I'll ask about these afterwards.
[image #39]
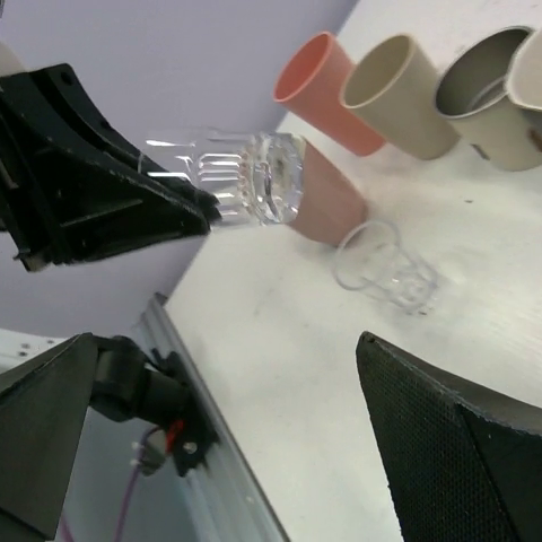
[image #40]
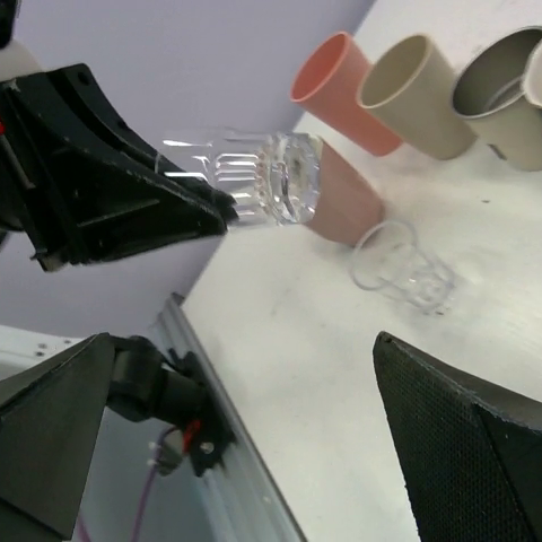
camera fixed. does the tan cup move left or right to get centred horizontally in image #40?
left

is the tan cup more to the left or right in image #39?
right

